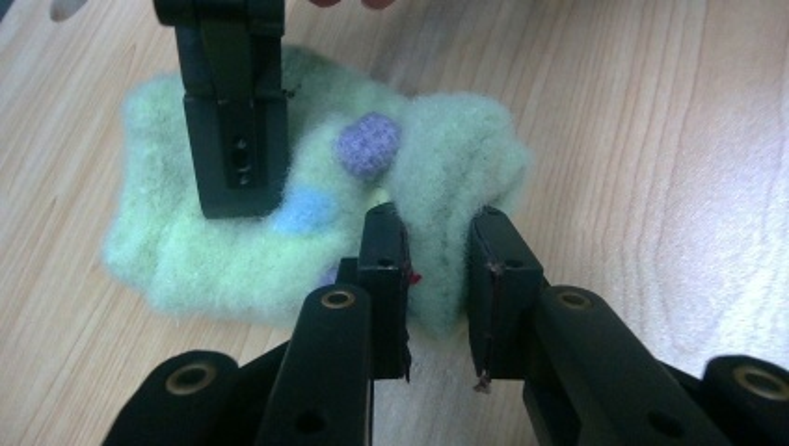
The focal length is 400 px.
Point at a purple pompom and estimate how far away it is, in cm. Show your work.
Pixel: (369, 144)
Edge pixels: (354, 173), (383, 115)
Apparent span = sqrt((383 - 354)^2 + (173 - 115)^2) = 65 px
Actual span: about 1.7 cm
Depth = focal length * actual span / apparent span = 400 * 1.7 / 65 = 10.5 cm
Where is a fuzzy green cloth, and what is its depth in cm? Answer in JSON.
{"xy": [218, 268], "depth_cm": 10.7}
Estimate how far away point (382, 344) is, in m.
0.077
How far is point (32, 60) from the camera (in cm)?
27.6
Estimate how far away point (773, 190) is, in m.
0.103
